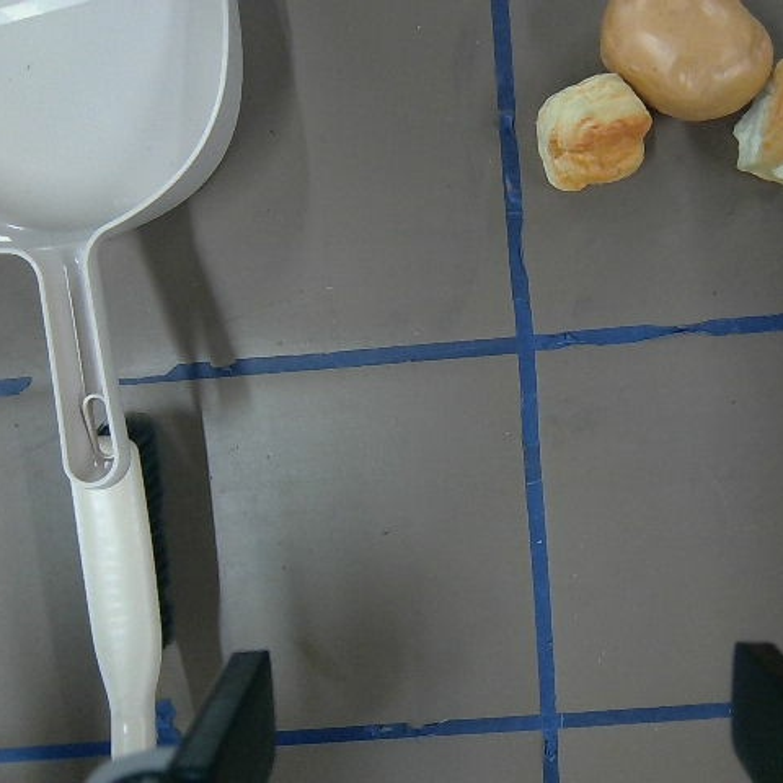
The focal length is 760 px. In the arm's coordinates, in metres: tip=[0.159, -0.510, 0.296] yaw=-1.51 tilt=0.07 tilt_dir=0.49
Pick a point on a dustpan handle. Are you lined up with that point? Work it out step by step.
Dustpan handle: at (69, 273)
Going straight down, the gripper lands at: (477, 463)
Offset right in the image ≈ -0.211 m
Offset up in the image ≈ 0.113 m
Image right, in the arm's axes = (cos(yaw), sin(yaw)) = (cos(-1.51), sin(-1.51)) = (0.061, -0.998)
Image up, in the arm's axes = (-sin(yaw), cos(yaw)) = (0.998, 0.061)
Move = offset right × image right + offset up × image up = -0.211 × (0.061, -0.998) + 0.113 × (0.998, 0.061) = (0.100, 0.217) m
Goal = tip + move = (0.159, -0.510) + (0.100, 0.217) = (0.259, -0.293) m
Distance to move = √(0.100² + 0.217²) = 0.239 m
Lined up (within 0.02 m)? 0.239 ≥ 0.02, so no
